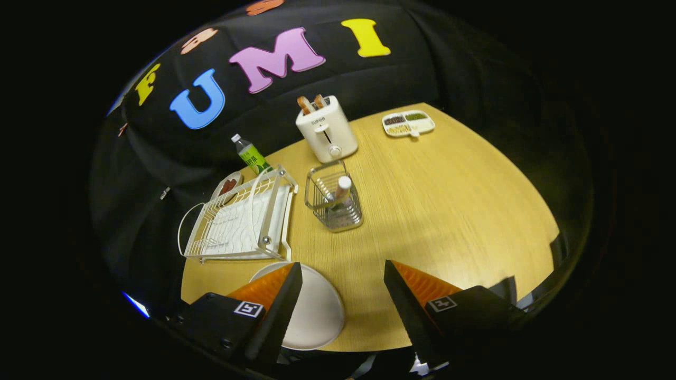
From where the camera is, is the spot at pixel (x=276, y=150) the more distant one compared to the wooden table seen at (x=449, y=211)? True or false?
true
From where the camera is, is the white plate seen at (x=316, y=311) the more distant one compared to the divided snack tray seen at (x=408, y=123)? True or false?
false
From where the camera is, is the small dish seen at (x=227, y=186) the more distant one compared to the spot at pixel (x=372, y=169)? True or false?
true
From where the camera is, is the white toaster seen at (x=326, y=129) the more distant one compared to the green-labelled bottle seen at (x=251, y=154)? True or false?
false
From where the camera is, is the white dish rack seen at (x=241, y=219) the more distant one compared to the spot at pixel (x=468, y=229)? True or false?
true
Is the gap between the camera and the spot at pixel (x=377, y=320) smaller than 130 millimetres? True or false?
false
